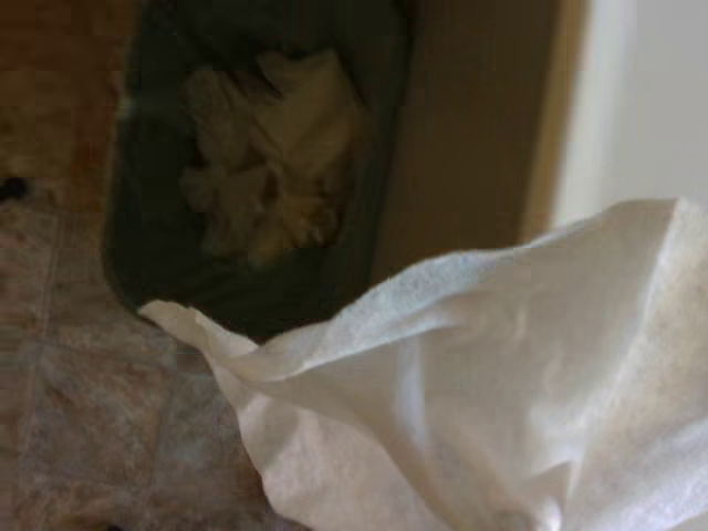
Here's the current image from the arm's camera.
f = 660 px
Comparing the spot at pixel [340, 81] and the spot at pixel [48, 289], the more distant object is the spot at pixel [48, 289].
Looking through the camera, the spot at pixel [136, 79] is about 655 mm away.
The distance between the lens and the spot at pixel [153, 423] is 1072 mm.
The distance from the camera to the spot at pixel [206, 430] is 1082 mm.
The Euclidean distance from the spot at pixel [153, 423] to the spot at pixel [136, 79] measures 612 mm.
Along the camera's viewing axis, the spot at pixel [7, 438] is 1049 mm out.
